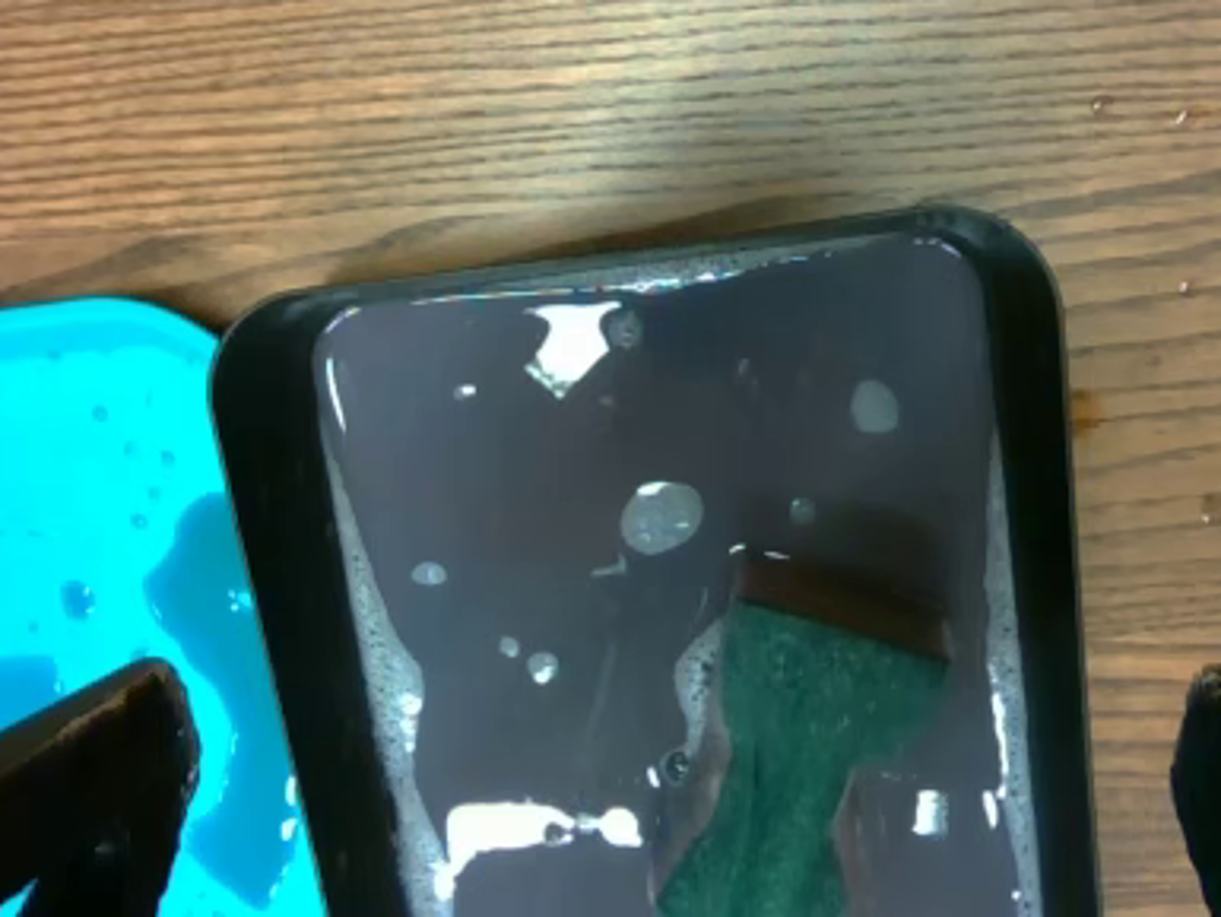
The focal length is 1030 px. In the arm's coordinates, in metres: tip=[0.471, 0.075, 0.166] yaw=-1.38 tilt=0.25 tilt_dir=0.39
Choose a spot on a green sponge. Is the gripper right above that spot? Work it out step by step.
Green sponge: pixel (832, 693)
Where the gripper would land: (716, 361)
Error right in the image ≈ 0.029 m
Error up in the image ≈ -0.074 m
Image right, in the arm's axes = (cos(yaw), sin(yaw)) = (cos(-1.38), sin(-1.38)) = (0.190, -0.982)
Image up, in the arm's axes = (-sin(yaw), cos(yaw)) = (0.982, 0.190)
Move = error right × image right + error up × image up = 0.029 × (0.190, -0.982) + (-0.074) × (0.982, 0.190) = (-0.067, -0.043) m
New position = tip + move = (0.471, 0.075) + (-0.067, -0.043) = (0.404, 0.032) m
Distance to move = √((-0.067)² + (-0.043)²) = 0.080 m
Lined up (within 0.02 m)? 0.080 ≥ 0.02, so no
